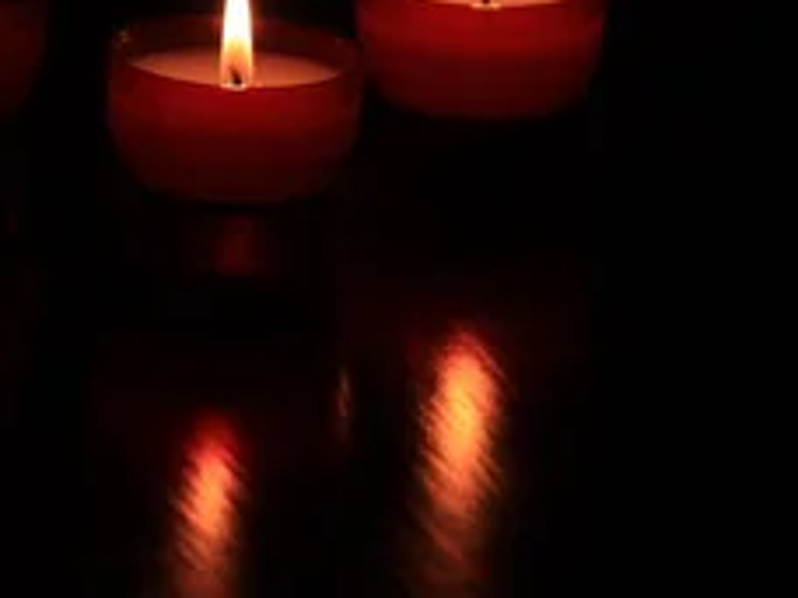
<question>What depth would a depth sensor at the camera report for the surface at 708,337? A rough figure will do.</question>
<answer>113 cm</answer>
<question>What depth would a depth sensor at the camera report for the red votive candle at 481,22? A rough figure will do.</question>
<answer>122 cm</answer>
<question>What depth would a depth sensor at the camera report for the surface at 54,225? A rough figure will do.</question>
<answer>118 cm</answer>
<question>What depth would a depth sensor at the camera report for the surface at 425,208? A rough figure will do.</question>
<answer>120 cm</answer>
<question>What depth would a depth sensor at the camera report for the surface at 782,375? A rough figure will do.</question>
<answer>111 cm</answer>
